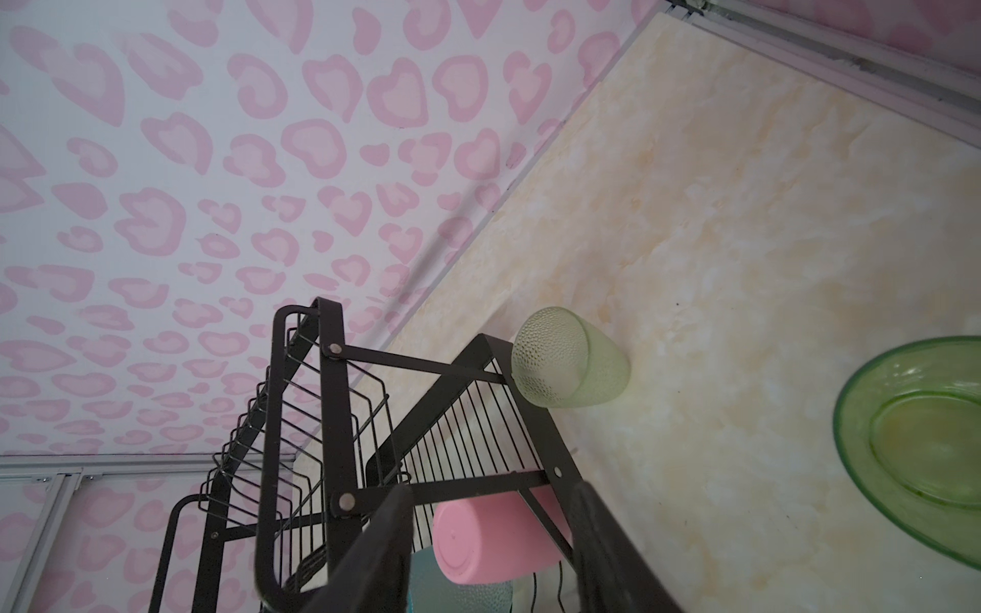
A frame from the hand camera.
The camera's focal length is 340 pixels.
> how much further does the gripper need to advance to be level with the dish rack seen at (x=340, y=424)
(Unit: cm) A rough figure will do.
Roughly 9 cm.
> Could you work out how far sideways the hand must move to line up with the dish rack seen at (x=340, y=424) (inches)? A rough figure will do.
Left: 3 in.
